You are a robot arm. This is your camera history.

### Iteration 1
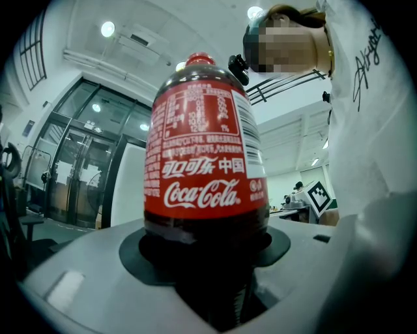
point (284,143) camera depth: 252.0 centimetres.
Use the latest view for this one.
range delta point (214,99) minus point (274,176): -474.2 centimetres.

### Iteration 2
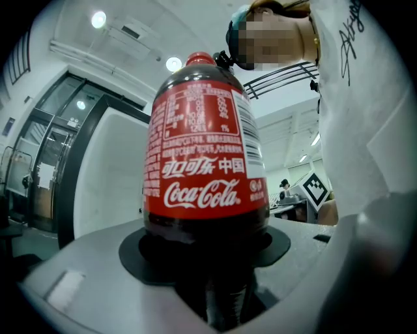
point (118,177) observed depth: 24.1 centimetres.
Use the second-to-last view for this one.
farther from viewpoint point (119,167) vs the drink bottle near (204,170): Point (119,167).
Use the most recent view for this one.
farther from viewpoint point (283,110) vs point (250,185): Point (283,110).
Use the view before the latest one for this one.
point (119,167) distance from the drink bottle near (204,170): 24.0 centimetres.
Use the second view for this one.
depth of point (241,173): 8.1 centimetres.
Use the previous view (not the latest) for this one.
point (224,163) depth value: 7.7 centimetres.
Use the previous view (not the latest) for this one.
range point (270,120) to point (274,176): 430.1 centimetres.
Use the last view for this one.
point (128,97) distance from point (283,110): 432.2 centimetres.
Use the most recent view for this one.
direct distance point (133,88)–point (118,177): 375.2 centimetres.
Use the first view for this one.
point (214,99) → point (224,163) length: 6.6 centimetres.
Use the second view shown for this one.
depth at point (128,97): 234.8 centimetres.
